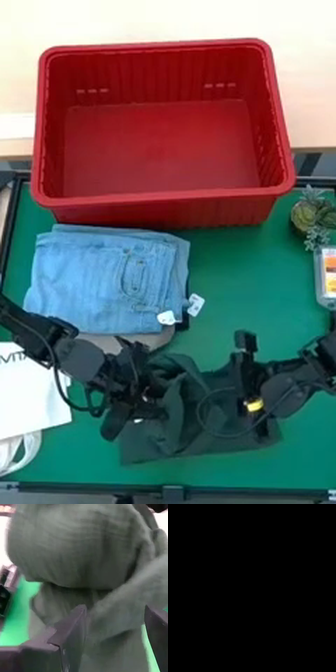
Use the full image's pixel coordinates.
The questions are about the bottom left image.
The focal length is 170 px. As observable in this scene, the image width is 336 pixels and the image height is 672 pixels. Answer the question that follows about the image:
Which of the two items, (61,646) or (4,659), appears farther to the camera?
(61,646)

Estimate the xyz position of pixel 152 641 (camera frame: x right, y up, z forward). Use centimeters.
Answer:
(3.8, -3.0, 9.1)

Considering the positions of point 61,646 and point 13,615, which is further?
point 13,615

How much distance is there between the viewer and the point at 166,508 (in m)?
0.17

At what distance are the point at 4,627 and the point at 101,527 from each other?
242 millimetres

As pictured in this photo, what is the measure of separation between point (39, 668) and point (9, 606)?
0.28 m

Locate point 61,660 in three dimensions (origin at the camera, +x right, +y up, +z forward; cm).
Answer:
(-0.7, -2.3, 5.6)

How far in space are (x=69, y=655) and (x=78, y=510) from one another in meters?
0.10

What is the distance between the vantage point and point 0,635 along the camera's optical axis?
0.28 metres

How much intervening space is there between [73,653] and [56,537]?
0.08m

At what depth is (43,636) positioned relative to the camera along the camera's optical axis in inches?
2.60

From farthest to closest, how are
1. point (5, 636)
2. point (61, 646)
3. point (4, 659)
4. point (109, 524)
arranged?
1. point (5, 636)
2. point (109, 524)
3. point (61, 646)
4. point (4, 659)

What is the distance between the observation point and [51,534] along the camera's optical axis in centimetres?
12.3

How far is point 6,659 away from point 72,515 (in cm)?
11.1

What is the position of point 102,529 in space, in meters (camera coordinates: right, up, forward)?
(0.014, 0.043, 0.122)

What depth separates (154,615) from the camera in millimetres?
87

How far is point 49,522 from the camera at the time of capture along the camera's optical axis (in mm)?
124

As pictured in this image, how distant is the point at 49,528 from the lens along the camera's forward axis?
0.405ft

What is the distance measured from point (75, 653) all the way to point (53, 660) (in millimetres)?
27

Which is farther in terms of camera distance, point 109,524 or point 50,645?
point 109,524

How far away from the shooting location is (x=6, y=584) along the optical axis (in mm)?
299

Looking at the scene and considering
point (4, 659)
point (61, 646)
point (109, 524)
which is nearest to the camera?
point (4, 659)

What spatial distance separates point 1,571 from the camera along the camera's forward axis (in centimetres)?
29.9
